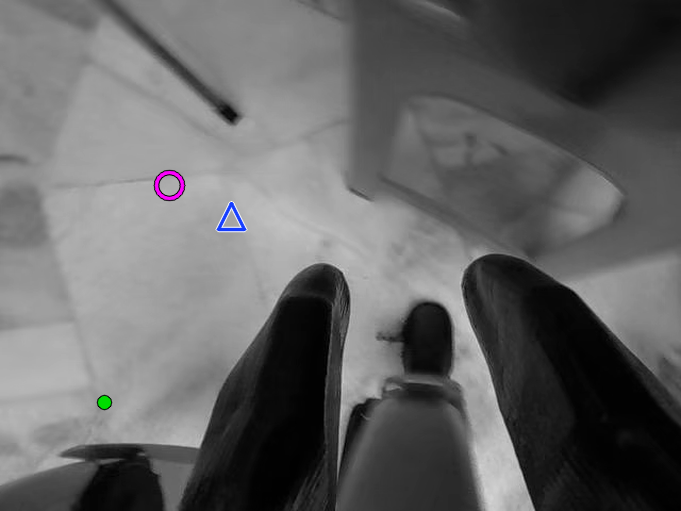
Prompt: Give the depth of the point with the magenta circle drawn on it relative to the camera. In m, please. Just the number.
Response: 0.702

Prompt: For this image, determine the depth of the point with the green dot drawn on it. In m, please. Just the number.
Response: 0.700

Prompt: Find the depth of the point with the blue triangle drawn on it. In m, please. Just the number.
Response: 0.686

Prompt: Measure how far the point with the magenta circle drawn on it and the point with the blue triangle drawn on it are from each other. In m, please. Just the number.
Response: 0.118

